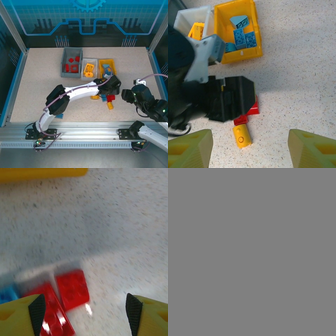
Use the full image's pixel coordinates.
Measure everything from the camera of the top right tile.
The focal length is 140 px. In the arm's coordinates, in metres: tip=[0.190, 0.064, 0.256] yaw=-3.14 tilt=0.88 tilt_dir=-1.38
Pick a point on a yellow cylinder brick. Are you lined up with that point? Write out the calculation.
Yellow cylinder brick: pixel (241, 136)
Spot straight below the gripper: (273, 141)
Gap right in the picture ≈ -0.068 m
Gap up in the picture ≈ 0.010 m
Picture right, in the arm's axes = (cos(yaw), sin(yaw)) = (cos(-3.14), sin(-3.14)) = (-1.000, -0.002)
Picture up, in the arm's axes = (-sin(yaw), cos(yaw)) = (0.002, -1.000)
Move = gap right × picture right + gap up × picture up = -0.068 × (-1.000, -0.002) + 0.010 × (0.002, -1.000) = (0.068, -0.010) m
Goal = tip + move = (0.190, 0.064) + (0.068, -0.010) = (0.258, 0.054) m
Length of the move = √(0.068² + (-0.010)²) = 0.069 m
Lined up (within 0.02 m)? 0.069 ≥ 0.02, so no
